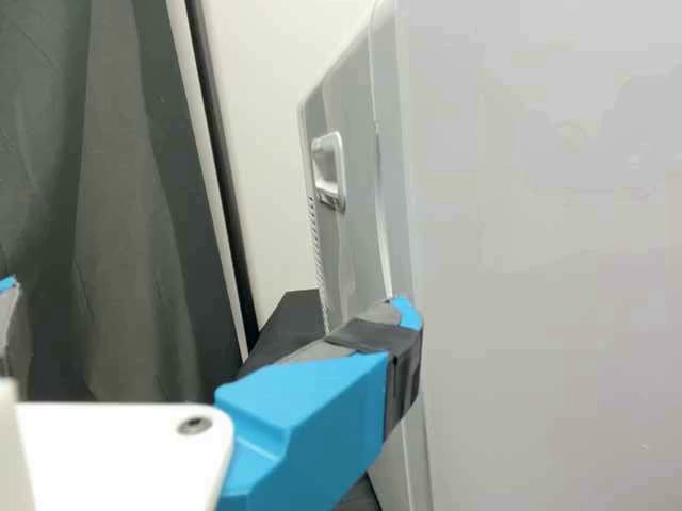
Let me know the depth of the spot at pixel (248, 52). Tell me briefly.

From the lens, the spot at pixel (248, 52) is about 124.2 cm away.

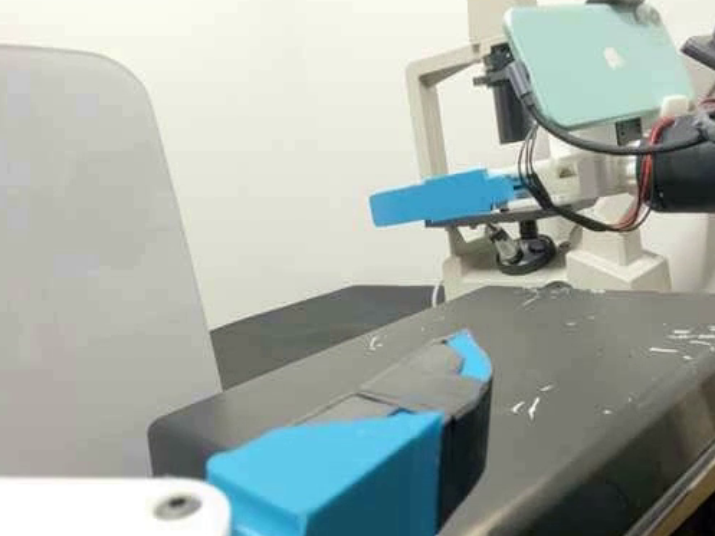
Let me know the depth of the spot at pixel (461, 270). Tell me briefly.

From the lens, the spot at pixel (461, 270) is about 78.6 cm away.

